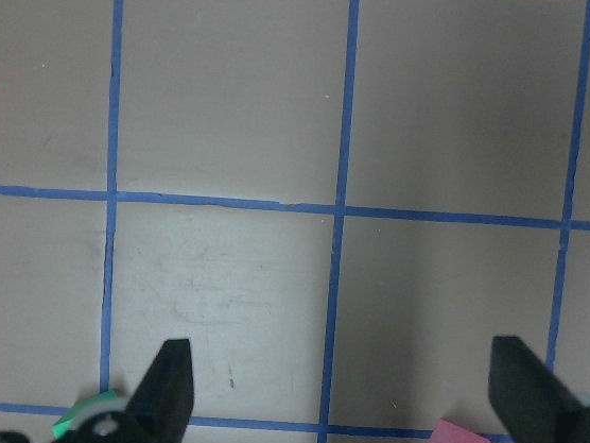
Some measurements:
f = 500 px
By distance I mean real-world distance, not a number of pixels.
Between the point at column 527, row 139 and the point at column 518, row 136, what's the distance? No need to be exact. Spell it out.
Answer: eleven millimetres
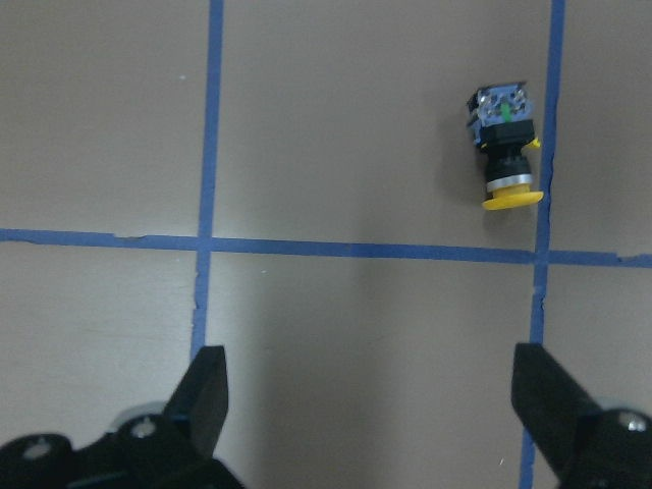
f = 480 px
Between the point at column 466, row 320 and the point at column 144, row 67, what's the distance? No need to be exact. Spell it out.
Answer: two hundred eighty-nine millimetres
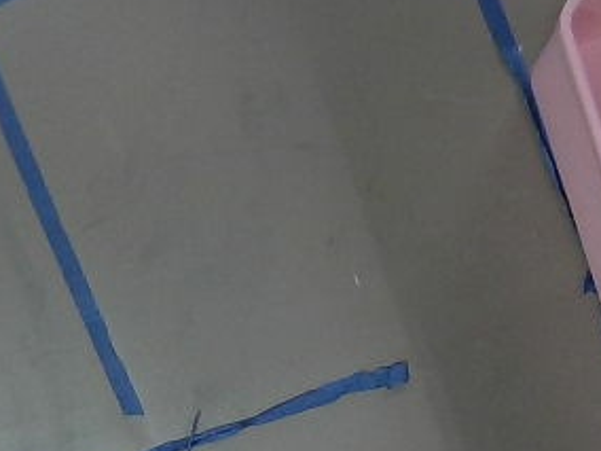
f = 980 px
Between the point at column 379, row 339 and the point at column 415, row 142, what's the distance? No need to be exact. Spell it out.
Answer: ninety-eight millimetres
